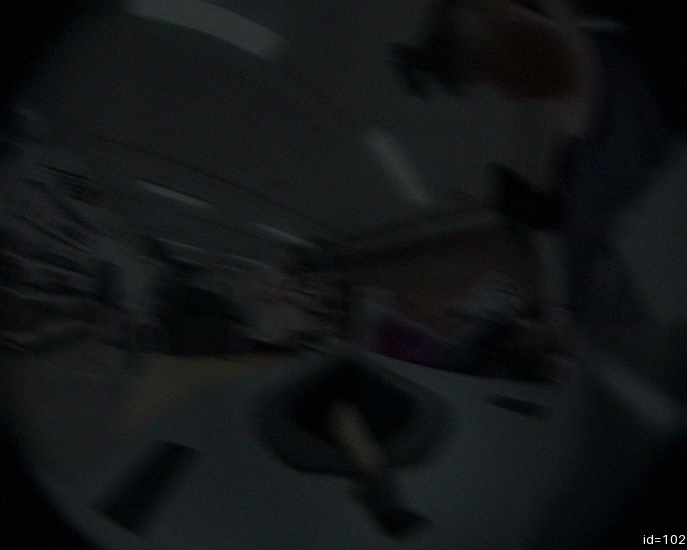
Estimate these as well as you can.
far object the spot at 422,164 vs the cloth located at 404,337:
The spot at 422,164
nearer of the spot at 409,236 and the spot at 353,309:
The spot at 409,236
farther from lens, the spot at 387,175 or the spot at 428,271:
The spot at 428,271
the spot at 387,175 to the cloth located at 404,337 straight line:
6.9 ft
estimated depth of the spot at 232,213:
10.0 ft
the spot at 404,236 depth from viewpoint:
10.0 ft
